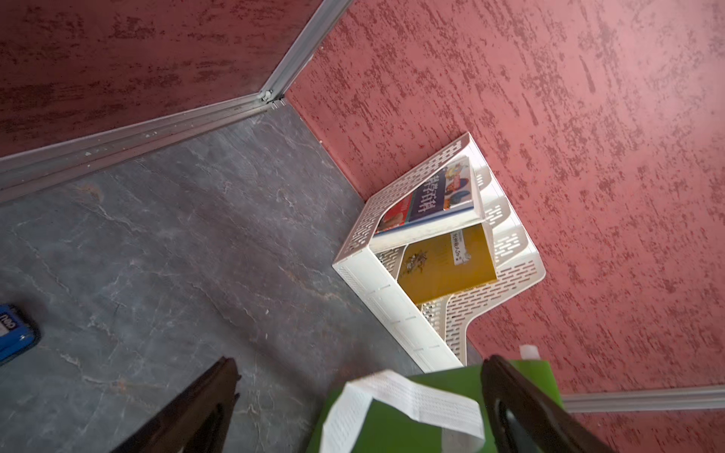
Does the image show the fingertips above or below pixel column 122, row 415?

above

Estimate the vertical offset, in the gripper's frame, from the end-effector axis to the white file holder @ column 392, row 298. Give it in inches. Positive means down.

9.1

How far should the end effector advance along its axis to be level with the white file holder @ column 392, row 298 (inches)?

11.5

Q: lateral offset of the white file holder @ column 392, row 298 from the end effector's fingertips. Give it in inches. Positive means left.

-2.4

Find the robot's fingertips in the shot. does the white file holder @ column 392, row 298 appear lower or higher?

higher

